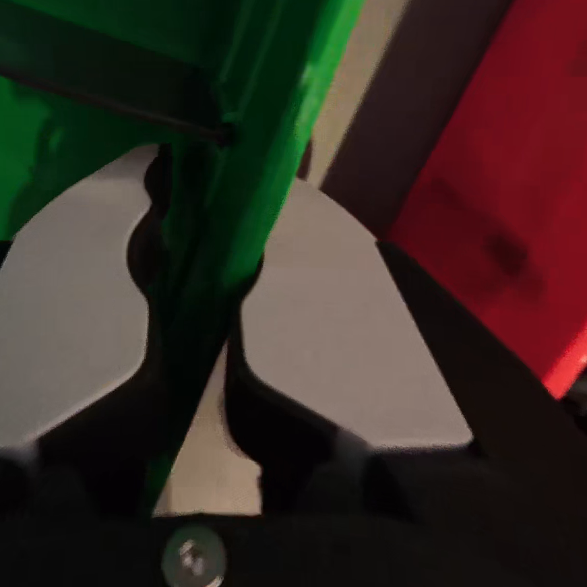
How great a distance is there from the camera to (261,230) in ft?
0.30

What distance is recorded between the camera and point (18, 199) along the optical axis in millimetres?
177

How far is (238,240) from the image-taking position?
92 mm

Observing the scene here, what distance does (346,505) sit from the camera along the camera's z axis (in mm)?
65

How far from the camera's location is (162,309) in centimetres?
13.3

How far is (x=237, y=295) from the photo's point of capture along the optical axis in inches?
3.79

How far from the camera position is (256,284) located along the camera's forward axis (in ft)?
0.29

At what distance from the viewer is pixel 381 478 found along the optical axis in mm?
70
